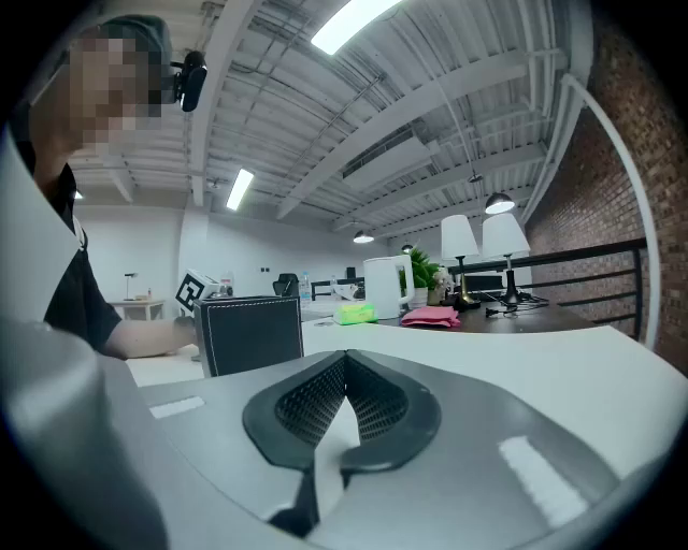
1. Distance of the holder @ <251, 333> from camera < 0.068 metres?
Nope.
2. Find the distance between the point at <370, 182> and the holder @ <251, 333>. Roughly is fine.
3.2 metres.
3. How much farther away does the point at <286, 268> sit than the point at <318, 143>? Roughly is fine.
1.8 metres.
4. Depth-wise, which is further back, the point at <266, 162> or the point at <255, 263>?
The point at <255, 263>.
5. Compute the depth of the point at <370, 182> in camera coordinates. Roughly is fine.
2.7 metres.
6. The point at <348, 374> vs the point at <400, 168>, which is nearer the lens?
The point at <348, 374>.
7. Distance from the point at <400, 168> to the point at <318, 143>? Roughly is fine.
1.4 metres.
